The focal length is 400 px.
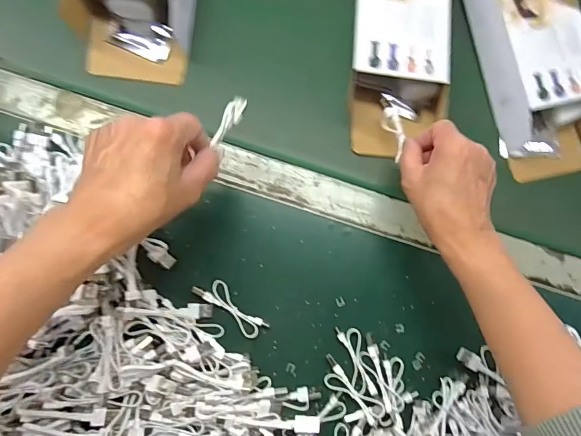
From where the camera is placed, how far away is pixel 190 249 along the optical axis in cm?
41.0

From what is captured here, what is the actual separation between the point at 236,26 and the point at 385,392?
0.439 m

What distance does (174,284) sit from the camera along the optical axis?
0.402 m

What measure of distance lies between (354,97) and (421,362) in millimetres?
290

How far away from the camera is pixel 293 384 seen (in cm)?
38.2

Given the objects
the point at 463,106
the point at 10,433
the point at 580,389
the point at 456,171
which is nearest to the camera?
the point at 580,389

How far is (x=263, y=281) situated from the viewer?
0.404 m

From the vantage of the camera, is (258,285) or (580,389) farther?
(258,285)

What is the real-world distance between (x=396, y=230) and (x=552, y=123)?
22.4 cm

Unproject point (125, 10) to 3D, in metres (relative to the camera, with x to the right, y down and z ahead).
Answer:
(-0.165, -0.212, 0.456)

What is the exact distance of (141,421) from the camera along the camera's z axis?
14.11 inches

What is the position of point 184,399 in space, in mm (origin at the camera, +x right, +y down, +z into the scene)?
(-90, 160, 360)

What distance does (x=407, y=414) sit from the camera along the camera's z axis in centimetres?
36.4

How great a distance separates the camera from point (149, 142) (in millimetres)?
290

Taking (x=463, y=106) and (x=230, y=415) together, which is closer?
(x=230, y=415)

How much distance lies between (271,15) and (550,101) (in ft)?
1.107

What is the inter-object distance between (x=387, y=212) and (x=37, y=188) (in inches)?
12.26

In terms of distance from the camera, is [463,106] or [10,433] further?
[463,106]

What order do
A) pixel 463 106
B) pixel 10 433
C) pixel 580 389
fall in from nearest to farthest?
1. pixel 580 389
2. pixel 10 433
3. pixel 463 106

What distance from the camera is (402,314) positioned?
1.289ft

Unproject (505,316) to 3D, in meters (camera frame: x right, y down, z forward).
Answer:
(0.159, 0.073, 0.270)

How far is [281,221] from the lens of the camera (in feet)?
1.359

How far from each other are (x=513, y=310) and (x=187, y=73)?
41.1 cm
